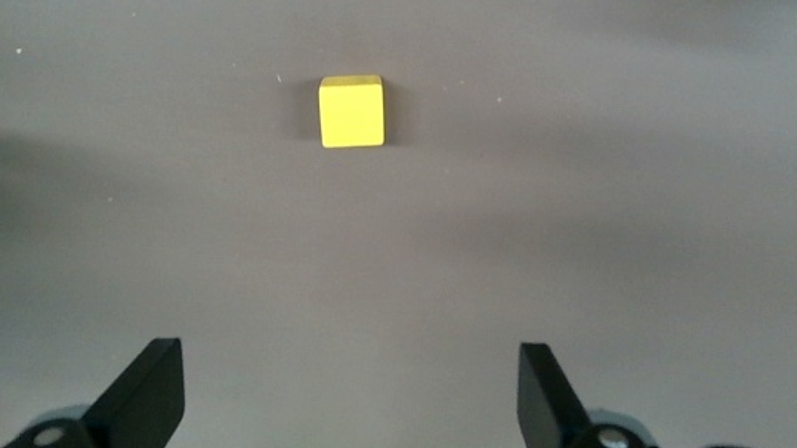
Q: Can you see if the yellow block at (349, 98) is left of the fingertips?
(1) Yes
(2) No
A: (1) Yes
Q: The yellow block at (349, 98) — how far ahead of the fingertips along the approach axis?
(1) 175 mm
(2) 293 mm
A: (2) 293 mm
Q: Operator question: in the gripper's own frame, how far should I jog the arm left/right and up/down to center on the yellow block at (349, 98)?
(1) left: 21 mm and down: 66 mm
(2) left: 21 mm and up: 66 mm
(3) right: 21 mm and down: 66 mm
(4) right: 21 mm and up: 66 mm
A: (2) left: 21 mm and up: 66 mm
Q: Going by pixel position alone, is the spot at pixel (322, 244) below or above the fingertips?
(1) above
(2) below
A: (1) above
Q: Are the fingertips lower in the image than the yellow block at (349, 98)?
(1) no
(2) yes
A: (2) yes
